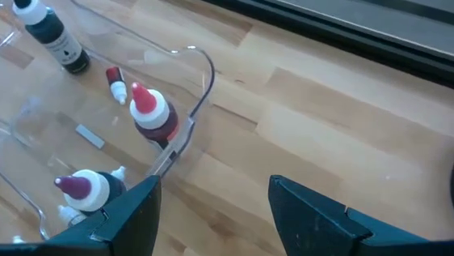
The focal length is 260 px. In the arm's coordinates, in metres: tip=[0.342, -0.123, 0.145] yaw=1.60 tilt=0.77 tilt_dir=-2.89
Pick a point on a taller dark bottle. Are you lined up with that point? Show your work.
Taller dark bottle: pixel (45, 27)
Where the gripper would land if lowered vertically: (241, 225)
Error right in the image ~ -0.188 m
Error up in the image ~ 0.192 m
Image right, in the arm's axes = (cos(yaw), sin(yaw)) = (cos(1.60), sin(1.60)) = (-0.029, 1.000)
Image up, in the arm's axes = (-sin(yaw), cos(yaw)) = (-1.000, -0.029)
Move = error right * image right + error up * image up = -0.188 * (-0.029, 1.000) + 0.192 * (-1.000, -0.029) = (-0.187, -0.194) m
Target = tip + move = (0.342, -0.123) + (-0.187, -0.194) = (0.155, -0.317) m
Distance to move = sqrt((-0.187)**2 + (-0.194)**2) = 0.269 m
Lined up (within 0.02 m)? 0.269 >= 0.02, so no
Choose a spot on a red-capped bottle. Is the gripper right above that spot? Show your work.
Red-capped bottle: pixel (153, 112)
Where the gripper would land if lowered vertically: (241, 225)
Error right in the image ~ -0.052 m
Error up in the image ~ 0.067 m
Image right, in the arm's axes = (cos(yaw), sin(yaw)) = (cos(1.60), sin(1.60)) = (-0.029, 1.000)
Image up, in the arm's axes = (-sin(yaw), cos(yaw)) = (-1.000, -0.029)
Move = error right * image right + error up * image up = -0.052 * (-0.029, 1.000) + 0.067 * (-1.000, -0.029) = (-0.065, -0.054) m
Target = tip + move = (0.342, -0.123) + (-0.065, -0.054) = (0.277, -0.177) m
Distance to move = sqrt((-0.065)**2 + (-0.054)**2) = 0.085 m
Lined up (within 0.02 m)? 0.085 >= 0.02, so no
